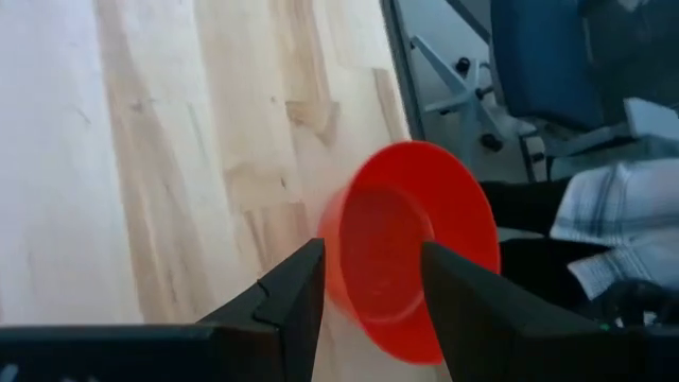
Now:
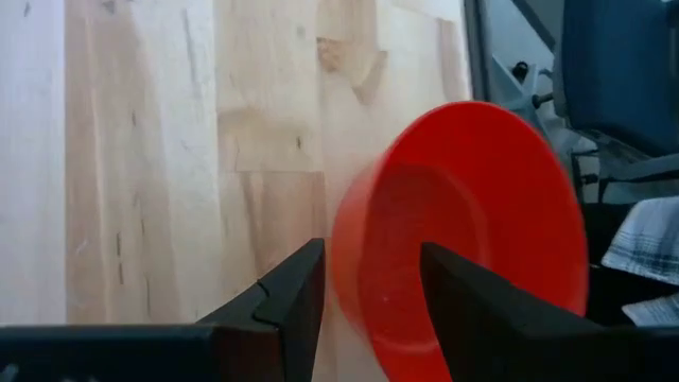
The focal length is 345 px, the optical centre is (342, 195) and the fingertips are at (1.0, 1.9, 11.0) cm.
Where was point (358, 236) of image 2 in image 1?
[336, 245]
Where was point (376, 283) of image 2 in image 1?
[354, 278]
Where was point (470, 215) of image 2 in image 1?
[416, 217]
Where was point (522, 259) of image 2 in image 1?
[456, 243]
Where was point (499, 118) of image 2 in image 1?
[430, 152]
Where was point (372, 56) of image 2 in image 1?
[328, 108]
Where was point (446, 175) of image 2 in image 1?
[394, 190]
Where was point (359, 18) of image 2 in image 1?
[314, 81]
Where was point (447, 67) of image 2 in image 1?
[385, 105]
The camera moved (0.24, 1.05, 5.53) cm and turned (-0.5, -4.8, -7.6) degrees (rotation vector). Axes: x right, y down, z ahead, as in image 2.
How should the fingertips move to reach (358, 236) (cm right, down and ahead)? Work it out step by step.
In image 1: (336, 245)
Lens distortion: small
With the camera's turn undone = (336, 245) rotated by (0.5, 4.8, 7.6) degrees = (358, 243)
Parallax in y = 243 - 236 = 7 px, too small to triangulate
Depth ≈ 11.1 cm
Right of the camera = (x - centre x) * depth / focal length = (358 - 342) * 11.1 / 345 = 0.5 cm
Down from the camera = (y - centre y) * depth / focal length = (236 - 195) * 11.1 / 345 = 1.3 cm
Offset = (right, down, depth) - fingertips = (0.5, 1.3, 11.1) - (1.0, 1.9, 11.0) = (-0.5, -0.6, 0.1) cm
Is that point where the fingertips would close? yes
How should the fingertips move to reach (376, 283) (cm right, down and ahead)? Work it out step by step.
In image 1: (354, 278)
Lens distortion: small
With the camera's turn undone = (354, 278) rotated by (0.5, 4.8, 7.6) degrees = (372, 278)
Parallax in y = 278 - 283 = -5 px, too small to triangulate
Depth ≈ 15.3 cm
Right of the camera = (x - centre x) * depth / focal length = (376 - 342) * 15.3 / 345 = 1.5 cm
Down from the camera = (y - centre y) * depth / focal length = (283 - 195) * 15.3 / 345 = 3.9 cm
Offset = (right, down, depth) - fingertips = (1.5, 3.9, 15.3) - (1.0, 1.9, 11.0) = (0.5, 2.0, 4.3) cm
Is that point where the fingertips would close? no
